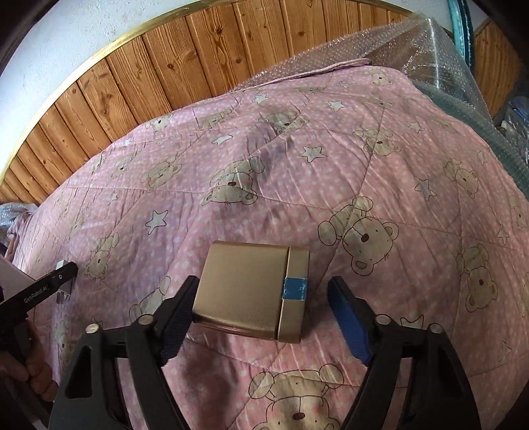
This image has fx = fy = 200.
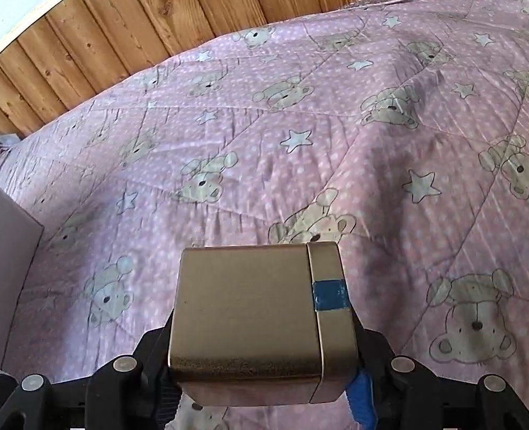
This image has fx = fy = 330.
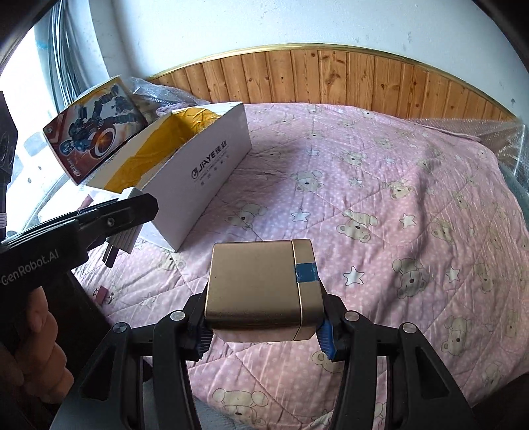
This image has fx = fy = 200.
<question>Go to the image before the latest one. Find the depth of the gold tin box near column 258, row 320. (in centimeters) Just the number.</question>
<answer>8.7</answer>
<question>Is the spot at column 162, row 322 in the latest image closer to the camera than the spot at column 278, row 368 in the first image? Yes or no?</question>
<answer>yes</answer>
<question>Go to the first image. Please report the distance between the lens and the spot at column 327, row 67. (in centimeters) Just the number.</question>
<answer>32.0</answer>
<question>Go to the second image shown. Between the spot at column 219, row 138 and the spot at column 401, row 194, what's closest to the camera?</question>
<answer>spot at column 401, row 194</answer>
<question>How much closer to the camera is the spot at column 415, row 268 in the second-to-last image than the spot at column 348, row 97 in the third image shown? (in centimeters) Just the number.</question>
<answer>37.1</answer>
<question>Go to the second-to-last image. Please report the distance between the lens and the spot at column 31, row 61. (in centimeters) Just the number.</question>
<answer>47.8</answer>
